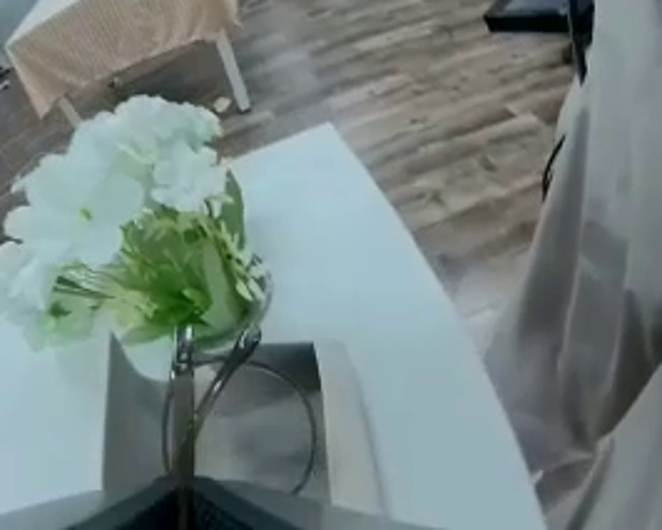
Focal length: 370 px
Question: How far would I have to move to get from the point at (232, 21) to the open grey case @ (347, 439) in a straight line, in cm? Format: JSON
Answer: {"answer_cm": 146.6}

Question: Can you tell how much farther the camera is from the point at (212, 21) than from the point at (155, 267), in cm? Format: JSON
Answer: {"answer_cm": 103.8}

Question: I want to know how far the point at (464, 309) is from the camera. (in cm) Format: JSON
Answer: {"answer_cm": 96.5}

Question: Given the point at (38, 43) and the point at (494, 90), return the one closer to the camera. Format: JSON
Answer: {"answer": "point at (38, 43)"}

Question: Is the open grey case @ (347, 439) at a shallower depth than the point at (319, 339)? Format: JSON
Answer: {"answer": true}

